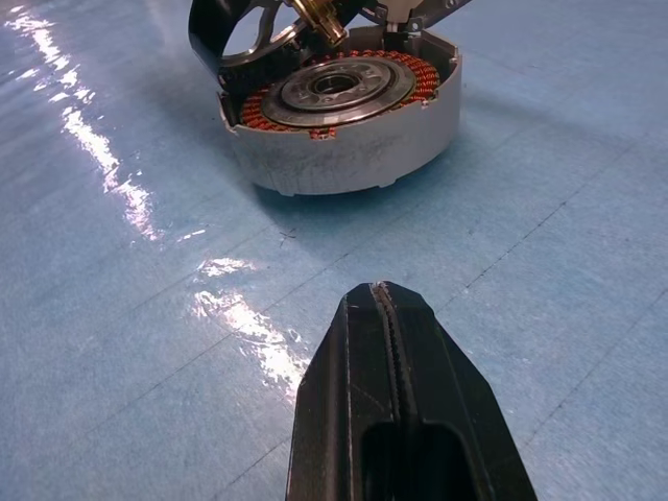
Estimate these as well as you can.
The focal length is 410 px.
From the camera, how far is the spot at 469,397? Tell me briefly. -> Close to 6.4 cm.
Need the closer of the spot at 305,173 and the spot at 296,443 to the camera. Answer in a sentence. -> The closer one is the spot at 296,443.
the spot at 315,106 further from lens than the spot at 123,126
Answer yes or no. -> no
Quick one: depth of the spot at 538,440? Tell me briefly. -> Depth: 9.7 cm.
